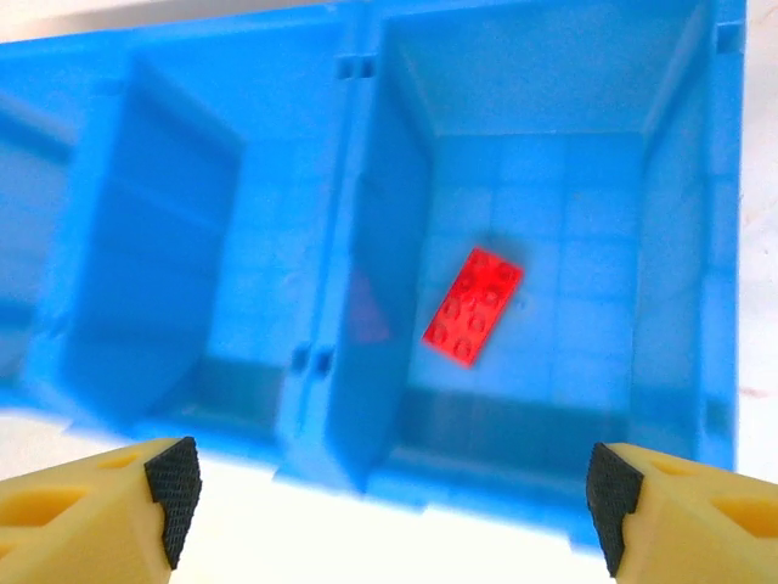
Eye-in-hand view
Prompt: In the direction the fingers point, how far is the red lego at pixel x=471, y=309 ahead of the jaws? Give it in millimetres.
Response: 174

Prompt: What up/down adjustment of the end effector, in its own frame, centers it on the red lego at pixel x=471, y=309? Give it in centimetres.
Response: 6.1 down

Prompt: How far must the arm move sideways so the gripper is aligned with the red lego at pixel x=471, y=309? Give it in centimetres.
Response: 4.6 right

